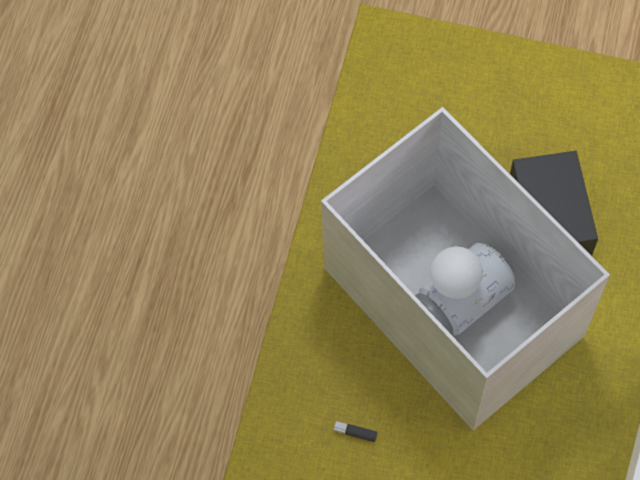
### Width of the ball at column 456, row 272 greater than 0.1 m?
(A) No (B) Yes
A

